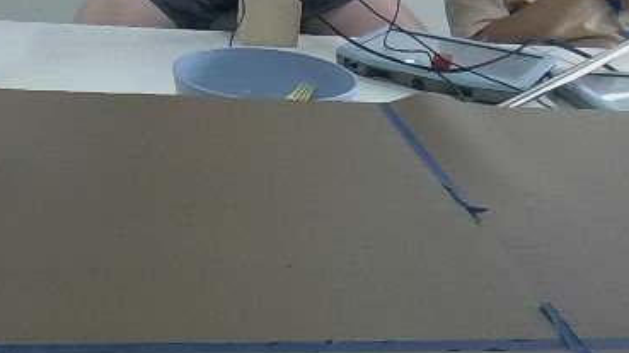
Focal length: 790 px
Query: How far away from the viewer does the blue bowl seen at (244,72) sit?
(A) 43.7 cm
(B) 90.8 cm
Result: B
